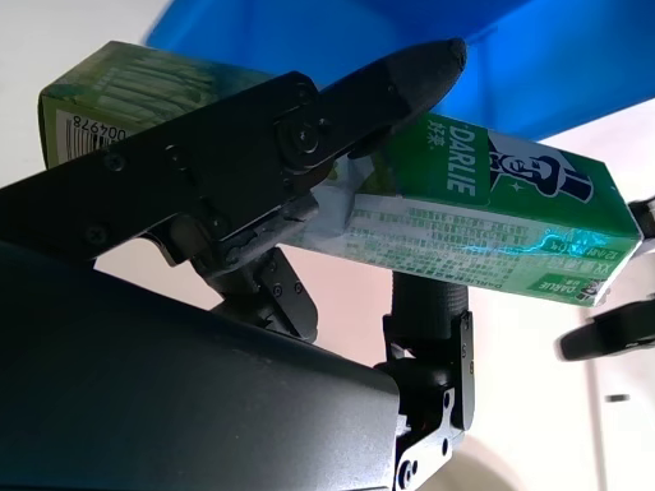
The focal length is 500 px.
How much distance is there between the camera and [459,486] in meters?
0.74

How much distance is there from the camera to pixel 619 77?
0.589ft

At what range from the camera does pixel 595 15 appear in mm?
192

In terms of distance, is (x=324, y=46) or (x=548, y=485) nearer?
(x=324, y=46)

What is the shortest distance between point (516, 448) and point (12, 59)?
2.628 ft

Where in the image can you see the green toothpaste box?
(483, 203)

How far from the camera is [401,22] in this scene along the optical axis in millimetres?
222

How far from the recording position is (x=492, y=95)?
0.21 m

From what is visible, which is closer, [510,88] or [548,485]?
[510,88]

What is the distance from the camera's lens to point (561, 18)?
201 mm

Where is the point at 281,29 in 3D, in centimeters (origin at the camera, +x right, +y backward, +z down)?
(-1.7, -18.5, -7.9)

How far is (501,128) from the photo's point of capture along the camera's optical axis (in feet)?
0.68

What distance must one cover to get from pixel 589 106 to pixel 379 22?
9.4 centimetres

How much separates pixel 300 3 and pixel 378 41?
0.04m

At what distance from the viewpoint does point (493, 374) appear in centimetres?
78.3

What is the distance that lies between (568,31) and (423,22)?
0.204ft

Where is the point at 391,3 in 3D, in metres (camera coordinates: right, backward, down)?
(0.027, -0.211, -0.103)

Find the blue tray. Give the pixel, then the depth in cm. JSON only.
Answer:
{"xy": [457, 7], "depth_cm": 21.4}
